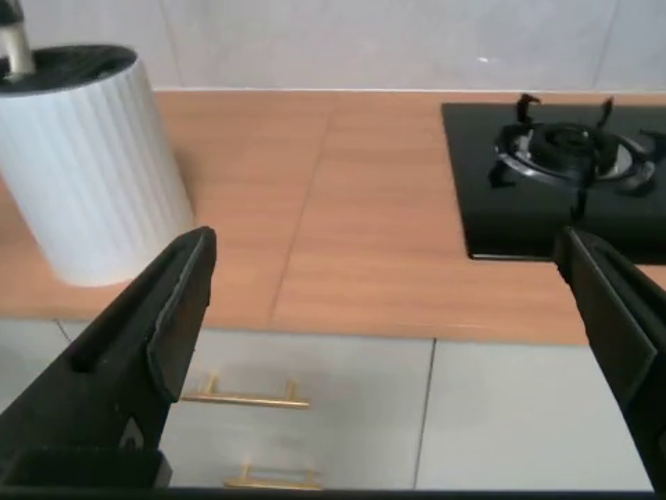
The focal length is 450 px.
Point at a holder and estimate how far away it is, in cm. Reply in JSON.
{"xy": [78, 153], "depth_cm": 37.5}
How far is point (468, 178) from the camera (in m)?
0.587
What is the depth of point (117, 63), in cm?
40.7
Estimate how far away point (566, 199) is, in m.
0.543
